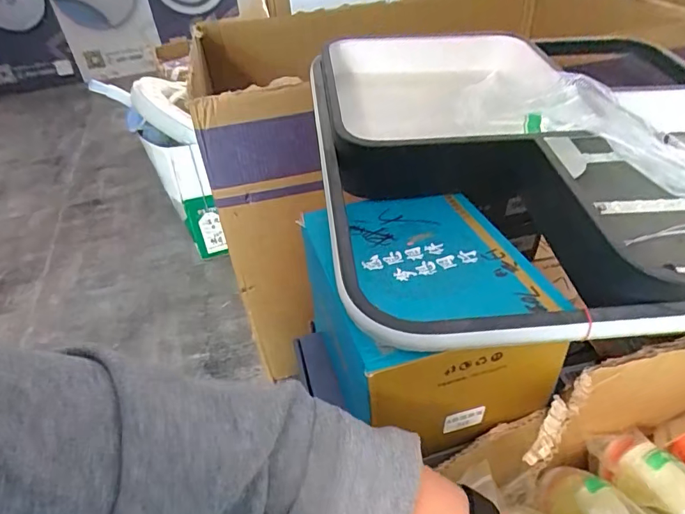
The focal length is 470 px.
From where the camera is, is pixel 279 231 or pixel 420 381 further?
pixel 279 231

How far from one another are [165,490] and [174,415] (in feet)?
0.104

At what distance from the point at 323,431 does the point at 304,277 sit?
671mm

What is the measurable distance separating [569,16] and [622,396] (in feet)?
4.033

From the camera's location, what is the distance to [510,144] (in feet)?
1.451

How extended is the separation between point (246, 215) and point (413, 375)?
58.0cm

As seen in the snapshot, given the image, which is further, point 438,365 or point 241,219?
point 241,219

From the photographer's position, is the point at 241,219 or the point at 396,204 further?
the point at 241,219

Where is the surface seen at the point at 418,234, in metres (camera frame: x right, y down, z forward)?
(0.070, -0.020, 0.430)

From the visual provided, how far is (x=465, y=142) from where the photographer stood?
44.6 centimetres

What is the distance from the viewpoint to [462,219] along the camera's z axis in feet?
1.469

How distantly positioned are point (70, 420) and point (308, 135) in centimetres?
62.9

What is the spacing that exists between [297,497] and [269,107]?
0.662m

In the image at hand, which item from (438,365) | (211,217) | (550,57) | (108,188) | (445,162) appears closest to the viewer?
(438,365)

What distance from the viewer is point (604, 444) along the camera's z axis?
1.609 feet

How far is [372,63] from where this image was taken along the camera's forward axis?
68.4 centimetres

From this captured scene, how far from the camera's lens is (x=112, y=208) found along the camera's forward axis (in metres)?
2.224

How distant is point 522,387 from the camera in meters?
0.381

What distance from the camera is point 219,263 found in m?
1.533

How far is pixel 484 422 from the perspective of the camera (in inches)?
15.54

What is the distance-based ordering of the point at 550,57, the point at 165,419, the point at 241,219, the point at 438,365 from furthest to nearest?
the point at 241,219
the point at 550,57
the point at 438,365
the point at 165,419

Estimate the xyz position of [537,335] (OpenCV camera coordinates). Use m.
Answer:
(0.129, 0.052, 0.308)

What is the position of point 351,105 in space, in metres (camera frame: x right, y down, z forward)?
(0.014, -0.225, 0.696)
